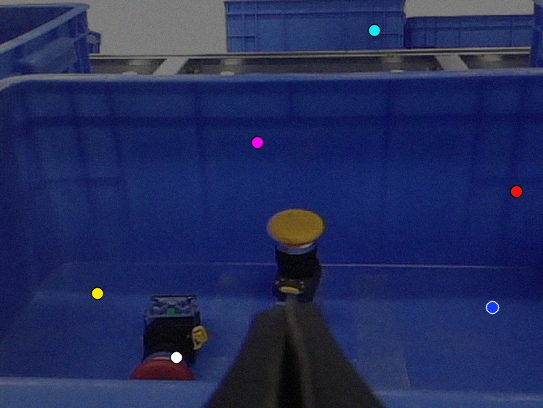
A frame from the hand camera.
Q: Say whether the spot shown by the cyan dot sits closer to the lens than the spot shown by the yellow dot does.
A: no
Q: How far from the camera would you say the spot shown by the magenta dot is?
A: 17.6 inches
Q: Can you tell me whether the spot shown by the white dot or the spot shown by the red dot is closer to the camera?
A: the spot shown by the white dot
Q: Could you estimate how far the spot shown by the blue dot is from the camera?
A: 16.9 inches
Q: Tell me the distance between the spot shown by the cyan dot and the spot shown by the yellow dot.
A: 38.6 inches
